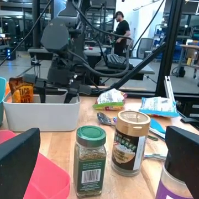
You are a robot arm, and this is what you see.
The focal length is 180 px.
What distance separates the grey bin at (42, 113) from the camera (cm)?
42.6
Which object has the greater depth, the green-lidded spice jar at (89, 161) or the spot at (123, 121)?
spot at (123, 121)
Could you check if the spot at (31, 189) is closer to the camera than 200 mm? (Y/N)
N
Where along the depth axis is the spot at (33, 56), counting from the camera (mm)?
1133
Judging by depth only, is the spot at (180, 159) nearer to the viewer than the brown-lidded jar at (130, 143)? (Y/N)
Y
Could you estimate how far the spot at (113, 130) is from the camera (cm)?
49.3
